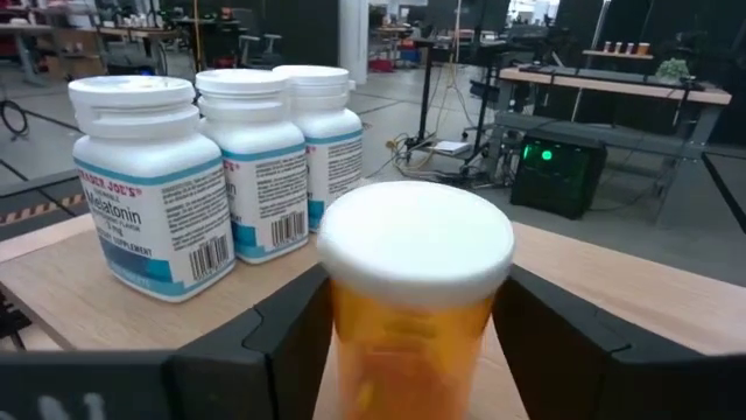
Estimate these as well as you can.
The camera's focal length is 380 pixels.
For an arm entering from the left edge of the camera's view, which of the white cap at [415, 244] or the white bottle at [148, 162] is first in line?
The white bottle
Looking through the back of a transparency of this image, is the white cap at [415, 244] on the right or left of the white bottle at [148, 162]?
Left
